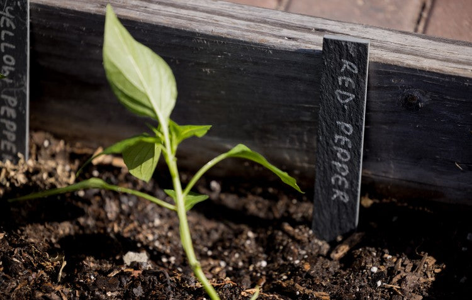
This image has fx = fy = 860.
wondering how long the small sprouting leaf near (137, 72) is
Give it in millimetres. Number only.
58

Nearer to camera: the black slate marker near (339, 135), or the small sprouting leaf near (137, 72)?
small sprouting leaf

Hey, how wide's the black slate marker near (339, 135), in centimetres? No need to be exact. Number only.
2

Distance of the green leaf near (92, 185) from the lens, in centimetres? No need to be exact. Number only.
39

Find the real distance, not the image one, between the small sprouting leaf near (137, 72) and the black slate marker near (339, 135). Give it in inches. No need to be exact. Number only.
5

